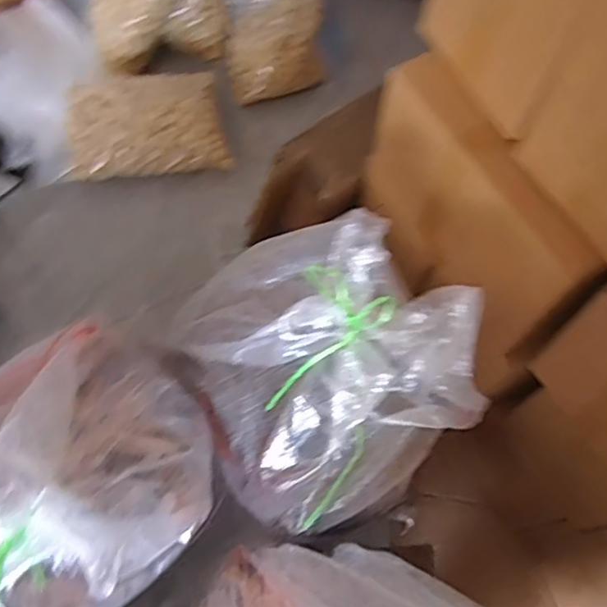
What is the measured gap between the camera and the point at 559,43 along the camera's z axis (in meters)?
0.64

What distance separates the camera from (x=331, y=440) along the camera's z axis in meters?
0.72

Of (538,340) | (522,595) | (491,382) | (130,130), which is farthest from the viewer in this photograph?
(130,130)

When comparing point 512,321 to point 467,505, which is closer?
point 512,321

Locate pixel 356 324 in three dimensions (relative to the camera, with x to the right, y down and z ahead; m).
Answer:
(0.060, 0.023, 0.709)

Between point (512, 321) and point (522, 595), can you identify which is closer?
point (512, 321)

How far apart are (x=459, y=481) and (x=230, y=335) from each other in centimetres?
61.8

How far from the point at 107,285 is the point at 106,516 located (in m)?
0.91

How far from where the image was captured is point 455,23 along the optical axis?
2.382ft

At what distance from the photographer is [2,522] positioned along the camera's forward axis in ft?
2.07

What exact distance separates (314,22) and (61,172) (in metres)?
0.72

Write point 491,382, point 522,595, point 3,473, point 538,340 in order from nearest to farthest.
point 3,473 < point 538,340 < point 491,382 < point 522,595

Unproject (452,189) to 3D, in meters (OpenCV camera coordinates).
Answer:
(0.183, -0.140, 0.770)

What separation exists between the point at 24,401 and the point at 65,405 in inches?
2.11

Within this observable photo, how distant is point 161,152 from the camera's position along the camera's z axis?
1.45 m

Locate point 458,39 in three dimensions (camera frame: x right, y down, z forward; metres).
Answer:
(0.183, -0.312, 0.735)

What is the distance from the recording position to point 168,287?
1.52 m

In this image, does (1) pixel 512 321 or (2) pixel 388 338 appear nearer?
(2) pixel 388 338

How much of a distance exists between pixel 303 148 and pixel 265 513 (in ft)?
1.90

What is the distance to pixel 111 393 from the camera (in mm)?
826

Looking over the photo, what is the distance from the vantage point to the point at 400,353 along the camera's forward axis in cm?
67.8

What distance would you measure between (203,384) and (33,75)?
122.5 centimetres

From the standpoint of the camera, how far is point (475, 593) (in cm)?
118.1
